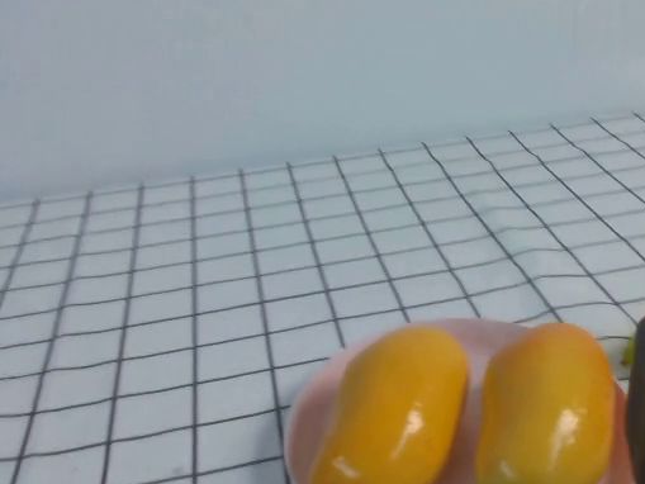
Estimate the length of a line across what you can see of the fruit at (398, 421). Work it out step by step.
Real size ≈ 6.0 cm
Edge pixels: (336, 400), (452, 440)
Size in pixels = √((452 - 336)² + (440 - 400)²) = 123 px
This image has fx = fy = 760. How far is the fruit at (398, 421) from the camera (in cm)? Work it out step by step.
Depth = focal length · real size / size in pixels = 760 · 6.0 / 123 = 37.1 cm
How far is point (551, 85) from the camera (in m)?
0.783
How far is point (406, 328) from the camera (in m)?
0.411
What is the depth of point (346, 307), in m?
0.533
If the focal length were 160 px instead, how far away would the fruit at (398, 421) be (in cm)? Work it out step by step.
Depth = focal length · real size / size in pixels = 160 · 6.0 / 123 = 7.8 cm
